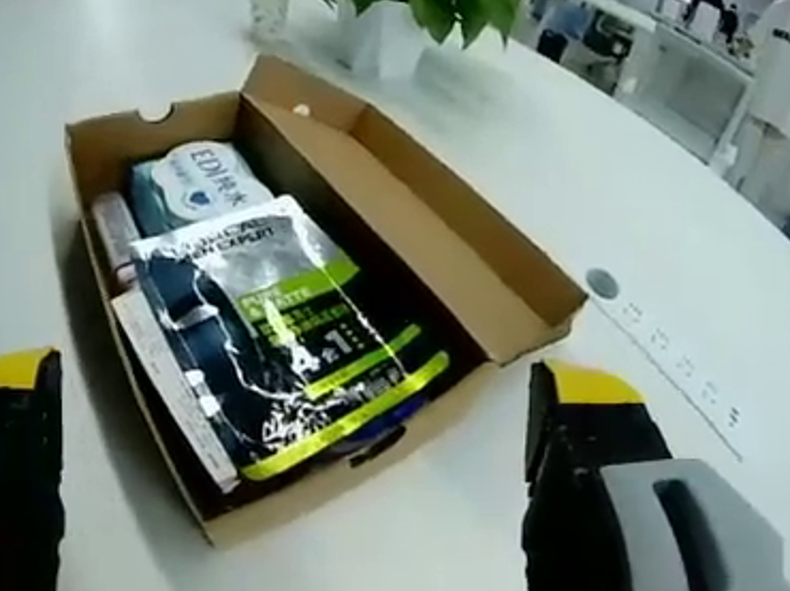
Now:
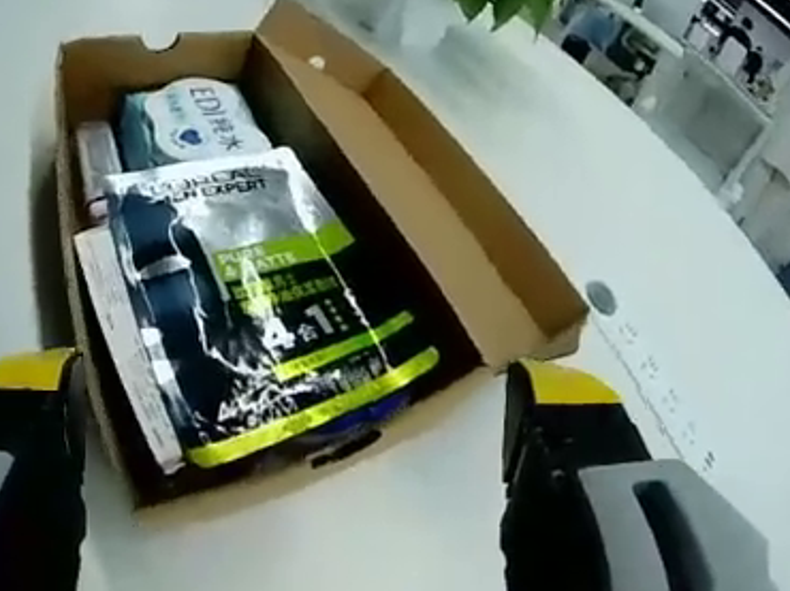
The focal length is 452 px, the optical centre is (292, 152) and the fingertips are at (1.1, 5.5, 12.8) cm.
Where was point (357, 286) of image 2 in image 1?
[368, 309]
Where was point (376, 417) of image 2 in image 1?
[401, 418]
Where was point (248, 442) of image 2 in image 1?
[292, 455]
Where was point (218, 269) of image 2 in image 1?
[244, 312]
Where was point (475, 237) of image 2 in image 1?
[471, 248]
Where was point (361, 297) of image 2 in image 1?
[373, 318]
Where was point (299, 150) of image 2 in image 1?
[299, 196]
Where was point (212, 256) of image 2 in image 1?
[237, 301]
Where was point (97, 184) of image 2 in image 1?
[121, 251]
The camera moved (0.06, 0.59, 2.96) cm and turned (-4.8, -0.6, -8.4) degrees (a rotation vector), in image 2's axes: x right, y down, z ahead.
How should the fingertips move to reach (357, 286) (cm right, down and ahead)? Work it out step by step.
In image 1: (368, 309)
Lens distortion: small
With the camera's turn undone = (368, 309) rotated by (4.8, 0.6, 8.4) degrees = (350, 277)
Parallax in y = 277 − 286 = -9 px, too small to triangulate
Depth ≈ 21.2 cm
Right of the camera ≈ 3.1 cm
Down from the camera ≈ 6.5 cm
Offset = (right, down, depth) − fingertips = (3.1, 6.5, 21.2) − (1.1, 5.5, 12.8) = (2.0, 1.0, 8.4) cm
Would the fingertips close on that exact spot? no
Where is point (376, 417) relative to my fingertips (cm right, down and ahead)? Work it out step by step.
In image 1: (401, 418)
Lens distortion: too large to triangulate
Depth ≈ 16.5 cm
Right of the camera ≈ 3.5 cm
Down from the camera ≈ 11.2 cm
Offset = (right, down, depth) − fingertips = (3.5, 11.2, 16.5) − (1.1, 5.5, 12.8) = (2.4, 5.7, 3.7) cm
Would the fingertips close on that exact spot? no
